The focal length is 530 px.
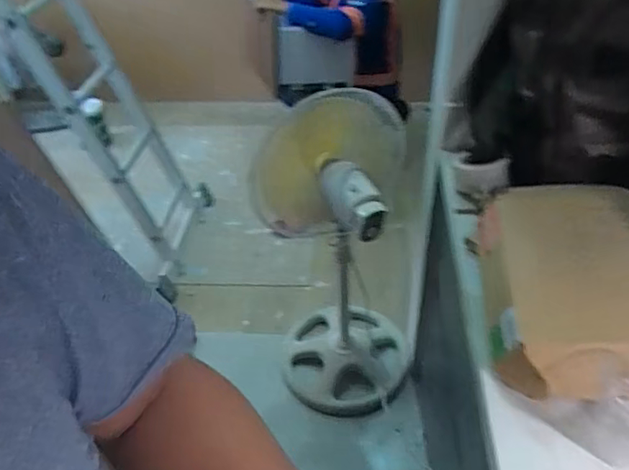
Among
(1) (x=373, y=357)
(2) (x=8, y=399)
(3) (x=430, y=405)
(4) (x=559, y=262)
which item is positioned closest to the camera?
(2) (x=8, y=399)

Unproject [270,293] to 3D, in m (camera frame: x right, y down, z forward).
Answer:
(-0.162, 0.221, 2.005)

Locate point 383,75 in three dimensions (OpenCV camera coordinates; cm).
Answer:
(30.1, -69.3, 234.4)

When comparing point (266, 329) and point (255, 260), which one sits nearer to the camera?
point (266, 329)

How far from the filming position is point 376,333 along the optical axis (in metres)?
1.811

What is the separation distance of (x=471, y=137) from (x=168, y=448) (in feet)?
2.917

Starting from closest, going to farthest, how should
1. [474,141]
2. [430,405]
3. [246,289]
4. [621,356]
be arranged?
1. [621,356]
2. [474,141]
3. [430,405]
4. [246,289]

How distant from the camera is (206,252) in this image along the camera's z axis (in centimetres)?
225.6

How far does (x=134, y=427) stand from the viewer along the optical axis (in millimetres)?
364

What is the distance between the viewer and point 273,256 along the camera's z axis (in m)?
2.195

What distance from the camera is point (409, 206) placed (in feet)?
6.735

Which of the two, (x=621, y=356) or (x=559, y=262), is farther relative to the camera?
(x=559, y=262)

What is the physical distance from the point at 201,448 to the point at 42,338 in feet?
0.593

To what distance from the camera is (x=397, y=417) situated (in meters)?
1.569

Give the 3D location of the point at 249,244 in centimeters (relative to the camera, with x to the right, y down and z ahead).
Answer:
(-27.0, 4.2, 224.7)

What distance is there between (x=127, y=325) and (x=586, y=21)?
85.7 cm

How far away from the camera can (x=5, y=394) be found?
19.6cm

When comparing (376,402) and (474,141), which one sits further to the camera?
(376,402)

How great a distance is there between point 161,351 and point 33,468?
0.386 ft

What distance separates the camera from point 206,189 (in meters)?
2.345

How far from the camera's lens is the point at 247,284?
6.762 ft

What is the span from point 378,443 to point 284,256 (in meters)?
0.880

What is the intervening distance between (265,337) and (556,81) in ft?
4.178
